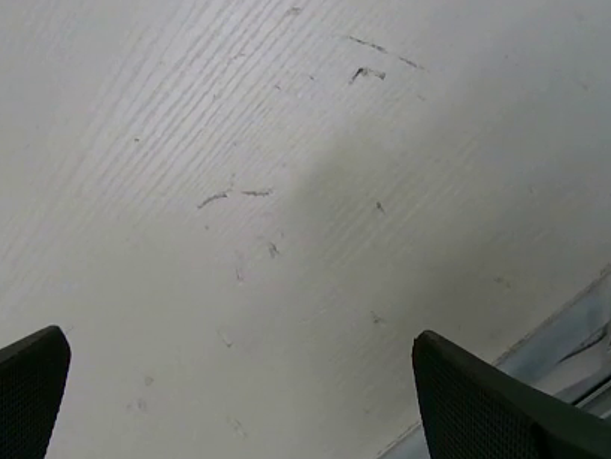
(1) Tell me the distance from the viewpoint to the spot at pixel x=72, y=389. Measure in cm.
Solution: Its depth is about 30.1 cm.
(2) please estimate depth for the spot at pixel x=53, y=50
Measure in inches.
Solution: Close to 10.6 in.
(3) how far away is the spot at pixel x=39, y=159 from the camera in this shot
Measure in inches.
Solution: I'd say 11.1 in.
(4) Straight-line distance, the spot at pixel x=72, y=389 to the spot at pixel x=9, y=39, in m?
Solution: Approximately 0.178 m.
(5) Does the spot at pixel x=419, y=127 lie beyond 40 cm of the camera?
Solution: No.
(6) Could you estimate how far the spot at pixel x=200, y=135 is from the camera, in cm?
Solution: Roughly 26.3 cm.
